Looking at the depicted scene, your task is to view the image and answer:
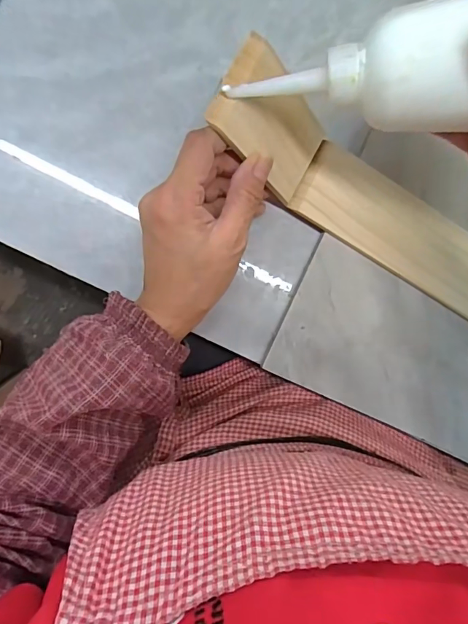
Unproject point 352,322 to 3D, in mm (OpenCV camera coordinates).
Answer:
(92, 8, 333)

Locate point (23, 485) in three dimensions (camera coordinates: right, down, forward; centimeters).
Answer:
(-11.7, 9.7, 23.8)

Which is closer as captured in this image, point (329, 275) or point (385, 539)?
point (385, 539)

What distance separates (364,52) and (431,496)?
218 millimetres

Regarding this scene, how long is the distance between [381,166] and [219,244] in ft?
0.529

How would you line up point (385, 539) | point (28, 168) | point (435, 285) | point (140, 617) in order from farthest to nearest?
point (435, 285) → point (28, 168) → point (385, 539) → point (140, 617)

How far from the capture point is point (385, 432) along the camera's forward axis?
0.378m

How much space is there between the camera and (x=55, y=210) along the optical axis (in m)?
0.295

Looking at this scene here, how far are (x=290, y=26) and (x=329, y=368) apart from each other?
0.837 ft

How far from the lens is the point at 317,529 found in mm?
179

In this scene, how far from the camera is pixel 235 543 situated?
6.94 inches

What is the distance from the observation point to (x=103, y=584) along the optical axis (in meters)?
0.172

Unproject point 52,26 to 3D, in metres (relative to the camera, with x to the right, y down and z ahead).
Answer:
(-0.121, -0.190, 0.284)

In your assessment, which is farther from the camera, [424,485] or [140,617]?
[424,485]

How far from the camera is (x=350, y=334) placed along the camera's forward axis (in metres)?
0.334

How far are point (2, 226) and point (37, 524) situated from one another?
19.1 centimetres

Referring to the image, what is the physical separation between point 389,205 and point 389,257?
0.039 metres

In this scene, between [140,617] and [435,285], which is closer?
[140,617]

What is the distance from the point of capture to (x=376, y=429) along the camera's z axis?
0.377 m

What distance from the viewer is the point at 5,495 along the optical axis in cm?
23.5

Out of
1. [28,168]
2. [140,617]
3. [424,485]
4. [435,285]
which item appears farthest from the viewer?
[435,285]

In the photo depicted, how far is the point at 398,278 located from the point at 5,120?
30.1 cm

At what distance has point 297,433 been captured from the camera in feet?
1.142
